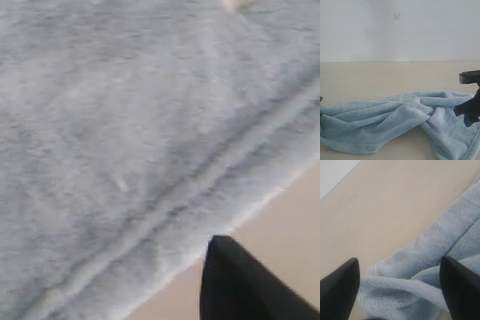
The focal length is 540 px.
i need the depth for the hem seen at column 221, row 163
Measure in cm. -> roughly 17.8 cm
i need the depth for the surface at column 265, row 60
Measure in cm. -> roughly 17.3 cm
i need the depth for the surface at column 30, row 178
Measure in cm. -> roughly 16.9 cm
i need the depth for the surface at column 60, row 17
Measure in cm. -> roughly 16.0 cm
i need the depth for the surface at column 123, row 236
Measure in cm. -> roughly 17.8 cm
